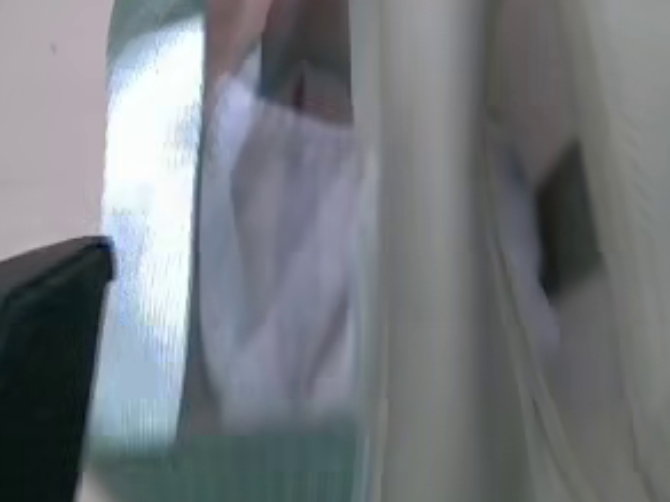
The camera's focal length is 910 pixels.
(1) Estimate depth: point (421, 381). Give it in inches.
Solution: 4 in
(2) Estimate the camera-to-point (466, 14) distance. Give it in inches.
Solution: 4 in
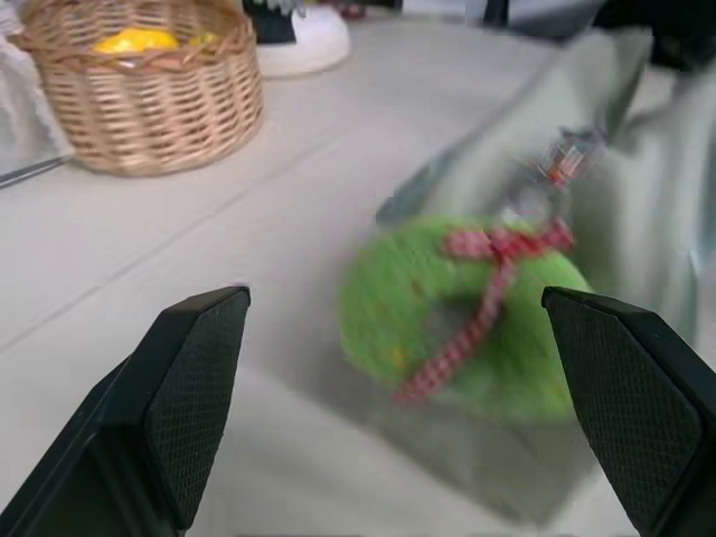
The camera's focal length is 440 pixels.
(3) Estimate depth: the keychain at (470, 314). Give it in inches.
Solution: 5 in
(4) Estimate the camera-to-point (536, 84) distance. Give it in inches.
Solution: 7 in
